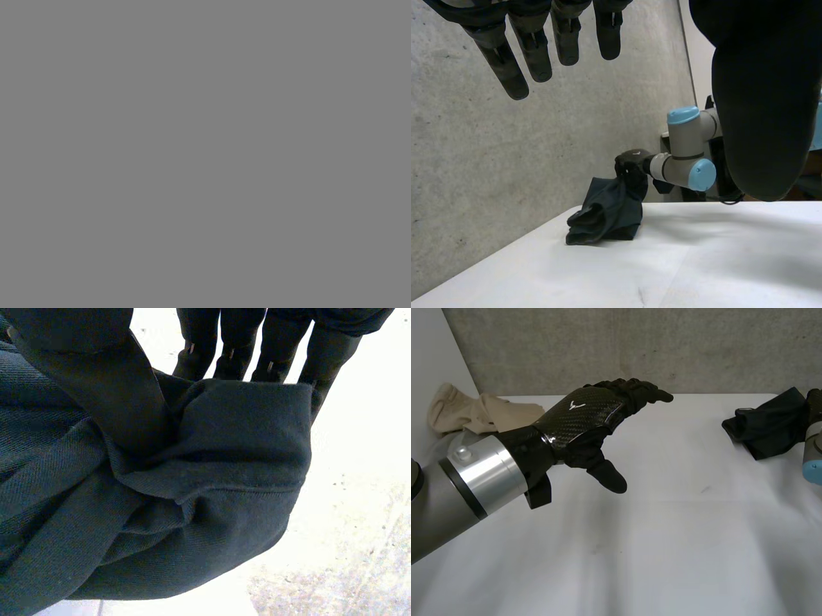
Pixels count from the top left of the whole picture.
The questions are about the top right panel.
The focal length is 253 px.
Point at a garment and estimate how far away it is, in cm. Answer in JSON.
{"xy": [604, 215], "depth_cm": 62.2}
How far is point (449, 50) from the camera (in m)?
0.69
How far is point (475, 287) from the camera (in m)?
0.55
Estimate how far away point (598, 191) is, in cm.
71.0
